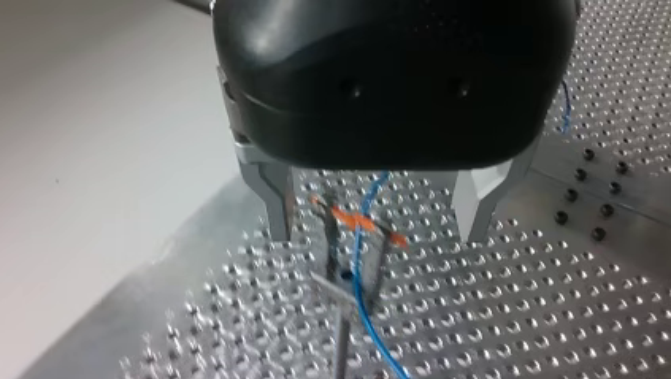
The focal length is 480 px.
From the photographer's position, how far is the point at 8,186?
1.441ft

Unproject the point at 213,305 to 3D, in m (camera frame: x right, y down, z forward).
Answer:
(-0.086, 0.081, 0.337)

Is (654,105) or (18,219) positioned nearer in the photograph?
(18,219)

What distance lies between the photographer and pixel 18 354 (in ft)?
1.065

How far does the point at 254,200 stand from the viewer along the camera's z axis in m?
0.403

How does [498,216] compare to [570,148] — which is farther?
[570,148]

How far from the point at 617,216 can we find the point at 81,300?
0.426 metres

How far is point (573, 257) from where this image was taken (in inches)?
14.61

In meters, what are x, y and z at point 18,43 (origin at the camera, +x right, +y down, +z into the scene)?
(-0.392, -0.180, 0.605)

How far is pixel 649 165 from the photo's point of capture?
441 millimetres

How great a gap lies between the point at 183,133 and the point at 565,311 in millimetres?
382

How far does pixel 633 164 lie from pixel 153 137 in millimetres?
461

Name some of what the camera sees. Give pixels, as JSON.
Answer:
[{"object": "cable", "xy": [359, 281]}, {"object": "orange-tipped clip", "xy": [357, 218]}]

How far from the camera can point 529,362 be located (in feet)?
1.026

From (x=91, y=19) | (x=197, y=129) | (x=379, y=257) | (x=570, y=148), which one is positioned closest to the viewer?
(x=379, y=257)

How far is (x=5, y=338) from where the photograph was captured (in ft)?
1.092

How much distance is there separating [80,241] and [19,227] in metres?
0.059

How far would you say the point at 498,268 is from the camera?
361mm
